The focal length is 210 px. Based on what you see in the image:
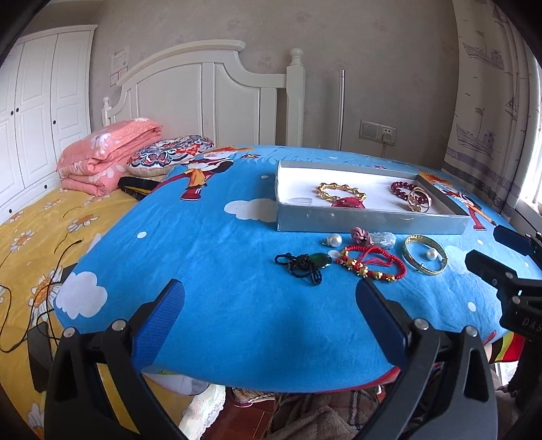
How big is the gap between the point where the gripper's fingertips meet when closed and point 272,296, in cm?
3.1

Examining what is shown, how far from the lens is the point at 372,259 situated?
182 mm

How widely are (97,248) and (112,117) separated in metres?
1.61

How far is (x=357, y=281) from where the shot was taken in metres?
0.16

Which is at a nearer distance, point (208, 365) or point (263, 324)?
point (208, 365)

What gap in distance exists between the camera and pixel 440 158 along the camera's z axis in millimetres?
725

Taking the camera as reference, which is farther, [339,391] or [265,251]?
[265,251]

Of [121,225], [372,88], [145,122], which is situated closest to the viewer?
[121,225]

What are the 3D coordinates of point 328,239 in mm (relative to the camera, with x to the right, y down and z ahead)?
(58, 16, 201)

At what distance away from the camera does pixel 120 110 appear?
41.95 inches

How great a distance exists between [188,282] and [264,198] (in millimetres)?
168

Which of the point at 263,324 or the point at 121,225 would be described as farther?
the point at 121,225

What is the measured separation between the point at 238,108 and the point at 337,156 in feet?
2.00

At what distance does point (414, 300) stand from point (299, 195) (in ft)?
0.68

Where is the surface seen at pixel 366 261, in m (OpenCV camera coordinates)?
(0.090, 0.036, 0.179)

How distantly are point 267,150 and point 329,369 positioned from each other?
49.8cm

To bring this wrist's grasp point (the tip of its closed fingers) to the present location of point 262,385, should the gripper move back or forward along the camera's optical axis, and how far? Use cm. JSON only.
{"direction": "back", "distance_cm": 3.5}

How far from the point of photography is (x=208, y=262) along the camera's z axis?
0.18 metres

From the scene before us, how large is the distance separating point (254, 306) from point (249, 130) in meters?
0.93

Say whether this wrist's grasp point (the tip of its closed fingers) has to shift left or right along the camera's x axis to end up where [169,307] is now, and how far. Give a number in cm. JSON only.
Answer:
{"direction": "left", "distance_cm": 5.1}

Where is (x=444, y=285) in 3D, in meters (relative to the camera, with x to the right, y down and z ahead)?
(0.174, 0.062, 0.147)

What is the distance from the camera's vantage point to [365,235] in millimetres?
197

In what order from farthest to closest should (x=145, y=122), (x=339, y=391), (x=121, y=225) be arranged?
(x=145, y=122) > (x=121, y=225) > (x=339, y=391)

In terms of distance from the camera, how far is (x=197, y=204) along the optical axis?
0.910 feet

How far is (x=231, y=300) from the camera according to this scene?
0.15 meters

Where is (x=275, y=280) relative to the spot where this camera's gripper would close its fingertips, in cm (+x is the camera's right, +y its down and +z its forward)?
(0.5, 1.2, 3.6)

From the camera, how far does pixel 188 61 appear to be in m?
0.80
